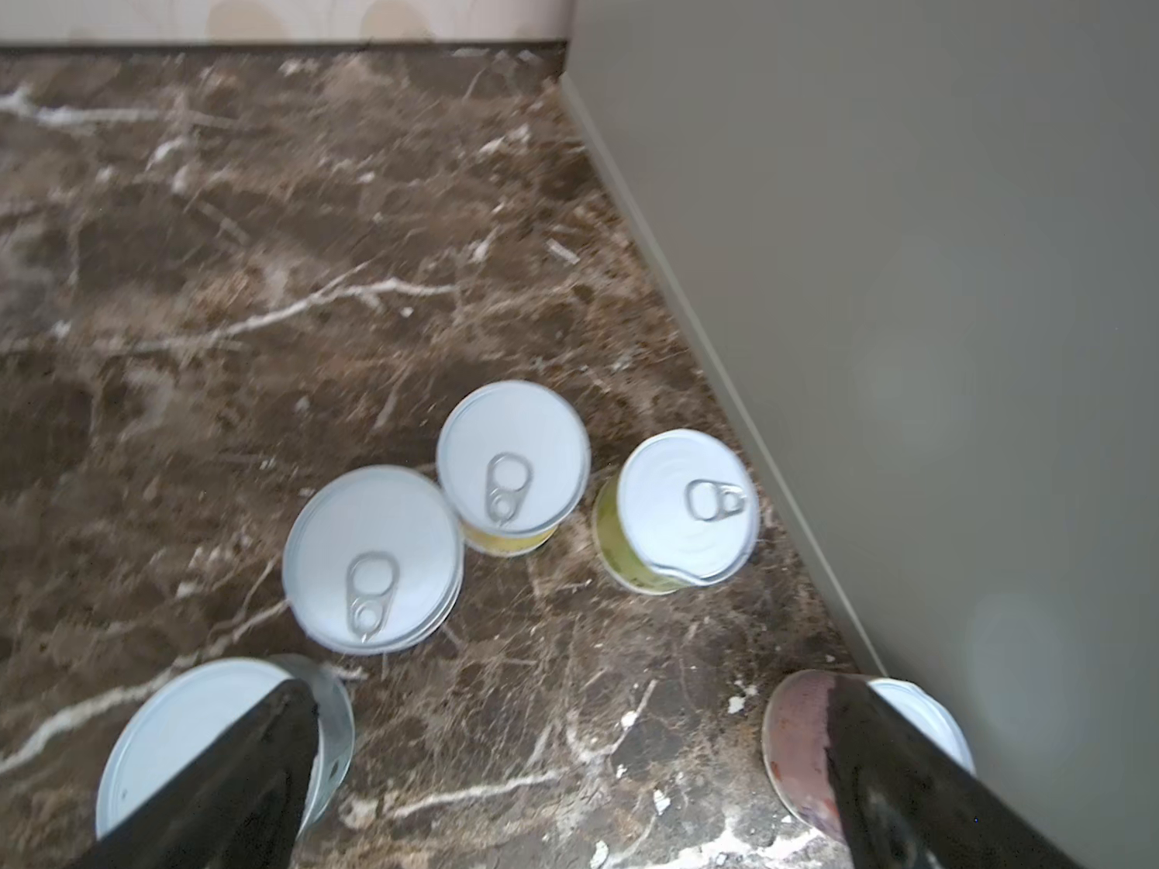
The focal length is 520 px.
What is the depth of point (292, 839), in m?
0.09
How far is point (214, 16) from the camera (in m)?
0.40
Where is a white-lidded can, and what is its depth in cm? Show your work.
Position in the image: (514, 441)
Opposite edges: (481, 388), (549, 536)
Span in the image = √((549 − 481)² + (536 − 388)²) = 163 px
Real span ≈ 7.7 cm
Depth = focal length × real span ÷ span in the image = 520 × 7.7 ÷ 163 = 24.6 cm
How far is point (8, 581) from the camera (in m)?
0.25
